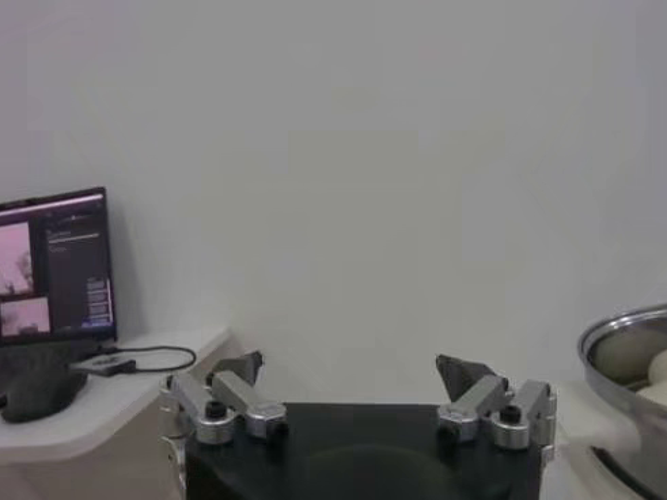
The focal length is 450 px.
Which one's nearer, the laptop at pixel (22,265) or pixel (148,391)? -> Pixel (148,391)
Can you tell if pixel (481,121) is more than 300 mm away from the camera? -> Yes
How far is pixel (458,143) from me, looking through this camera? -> 658 mm
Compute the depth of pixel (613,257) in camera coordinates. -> 633 mm
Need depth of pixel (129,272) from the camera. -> 762 mm
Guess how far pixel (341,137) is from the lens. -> 686 mm
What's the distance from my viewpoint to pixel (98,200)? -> 734 mm
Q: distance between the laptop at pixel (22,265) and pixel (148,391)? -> 431 mm
